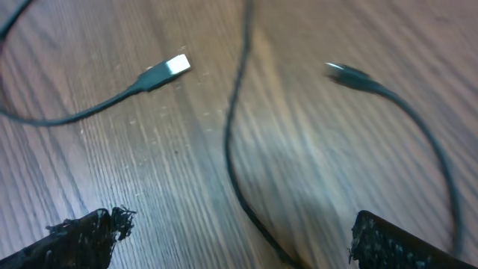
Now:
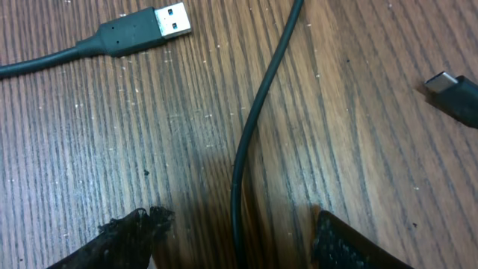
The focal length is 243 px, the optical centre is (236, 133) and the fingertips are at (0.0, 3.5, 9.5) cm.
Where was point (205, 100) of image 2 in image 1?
[202, 105]
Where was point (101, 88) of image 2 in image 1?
[143, 110]
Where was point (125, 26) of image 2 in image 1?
[151, 73]
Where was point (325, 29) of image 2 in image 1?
[265, 52]
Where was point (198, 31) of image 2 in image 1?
[193, 67]
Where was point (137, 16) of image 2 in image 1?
[157, 67]
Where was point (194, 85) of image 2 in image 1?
[195, 98]
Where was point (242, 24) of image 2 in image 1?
[217, 59]
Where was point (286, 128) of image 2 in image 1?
[252, 112]
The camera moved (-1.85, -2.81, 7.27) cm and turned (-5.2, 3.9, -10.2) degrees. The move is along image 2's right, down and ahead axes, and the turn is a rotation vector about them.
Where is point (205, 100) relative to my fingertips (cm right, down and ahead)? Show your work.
Match in image 1: (202, 105)
Lens distortion: small
Without the rotation = (202, 105) rotated by (5.2, -3.9, 10.2) degrees = (192, 75)
Parallax in y = 75 − 100 = -25 px
Pixels from centre = 75 − 133 = -58 px
Depth = (focal length × move down − pixels from centre × move ahead) / parallax = (243 × (-2.81) − (-58) × 7.27) / (-25) = (-682.83 − (-421.66)) / (-25) = -261.17 / (-25) = 10.4 cm
Right of the camera = (x − centre x) × depth / focal length = (205 − 236) × 10.4 / 243 = -1.3 cm
Down from the camera = (y − centre y) × depth / focal length = (100 − 133) × 10.4 / 243 = -1.4 cm
Offset = (right, down, depth) − fingertips = (-1.3, -1.4, 10.4) − (0.0, 3.5, 9.5) = (-1.3, -4.9, 0.9) cm
Between the fingers? no
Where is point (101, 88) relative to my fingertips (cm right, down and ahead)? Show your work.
Match in image 1: (143, 110)
Lens distortion: small
Without the rotation = (143, 110) rotated by (5.2, -3.9, 10.2) degrees = (130, 68)
Parallax in x = 130 − 101 = 29 px
Pixels from centre = 130 − 236 = -106 px
Depth = (focal length × move right − pixels from centre × move ahead) / parallax = (243 × (-1.85) − (-106) × 7.27) / 29 = (-449.55 − (-770.62)) / 29 = 321.07 / 29 = 11.1 cm
Right of the camera = (x − centre x) × depth / focal length = (101 − 236) × 11.1 / 243 = -6.2 cm
Down from the camera = (y − centre y) × depth / focal length = (88 − 133) × 11.1 / 243 = -2.1 cm
Offset = (right, down, depth) − fingertips = (-6.2, -2.1, 11.1) − (0.0, 3.5, 9.5) = (-6.2, -5.6, 1.6) cm
Between the fingers? no
